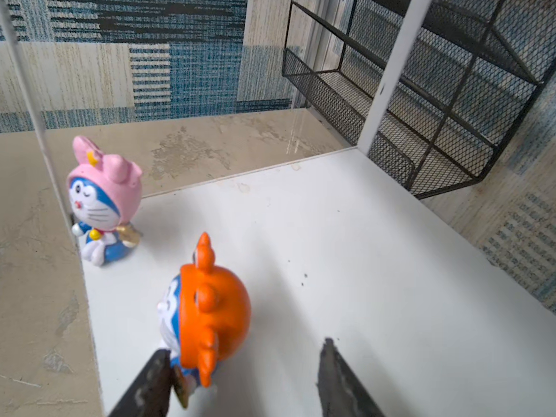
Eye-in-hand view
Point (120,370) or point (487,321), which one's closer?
point (120,370)

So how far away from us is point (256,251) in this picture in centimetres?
The camera is 16.1 cm from point (256,251).

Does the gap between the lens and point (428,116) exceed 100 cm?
Nope

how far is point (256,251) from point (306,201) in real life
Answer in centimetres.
roughly 5.1 cm

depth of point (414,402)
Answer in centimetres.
Estimated at 12.7 cm.

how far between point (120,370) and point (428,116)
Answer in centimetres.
49.6 cm

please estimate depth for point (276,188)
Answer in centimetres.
The camera is 20.0 cm from point (276,188).

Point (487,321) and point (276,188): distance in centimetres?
Just about 12.1 cm.

